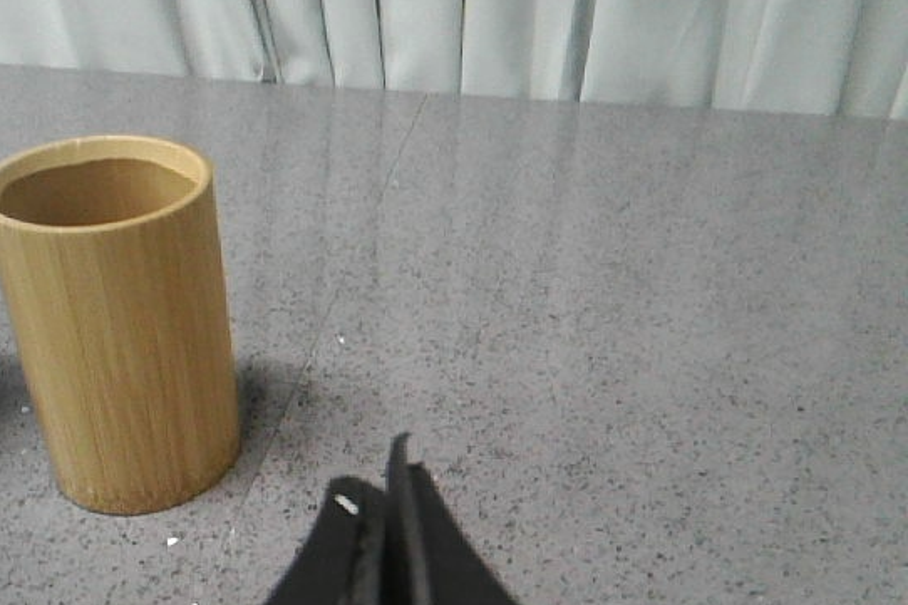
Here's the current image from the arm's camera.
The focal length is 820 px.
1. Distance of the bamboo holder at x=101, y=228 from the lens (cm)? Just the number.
27.1
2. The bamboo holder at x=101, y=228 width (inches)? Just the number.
3.1
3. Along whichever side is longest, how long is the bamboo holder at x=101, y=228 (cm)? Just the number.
15.1
